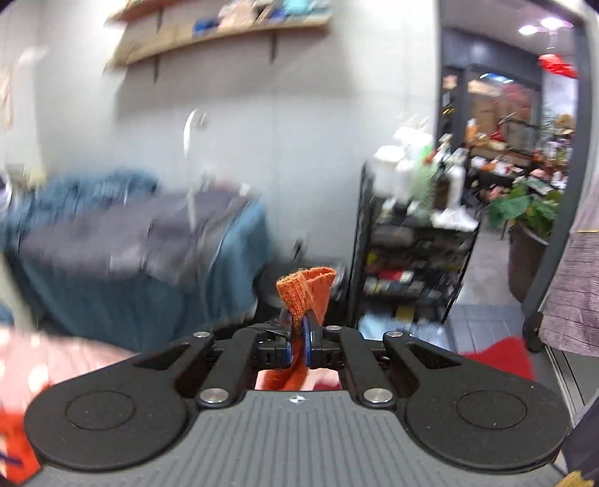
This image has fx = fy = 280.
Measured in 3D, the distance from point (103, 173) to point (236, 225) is 1268 mm.
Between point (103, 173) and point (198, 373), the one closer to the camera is point (198, 373).
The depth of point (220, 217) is 966 mm.
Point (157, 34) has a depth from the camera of 1028 mm.
